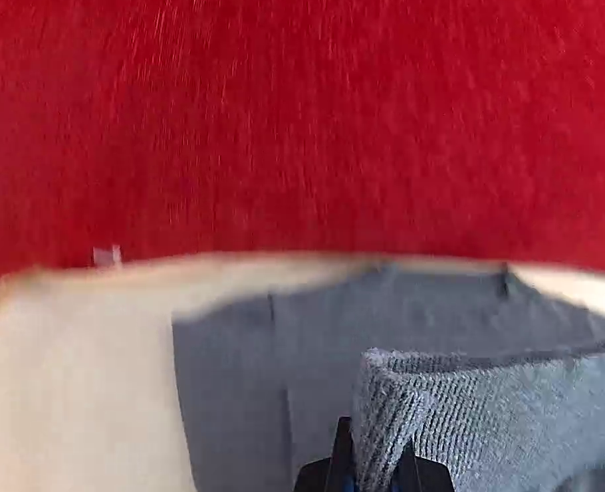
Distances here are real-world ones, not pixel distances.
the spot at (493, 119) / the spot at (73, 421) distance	39.1 cm
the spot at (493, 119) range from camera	29.4 cm
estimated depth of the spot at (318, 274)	34.4 cm
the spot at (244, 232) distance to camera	35.1 cm
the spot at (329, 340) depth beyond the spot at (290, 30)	4.4 cm
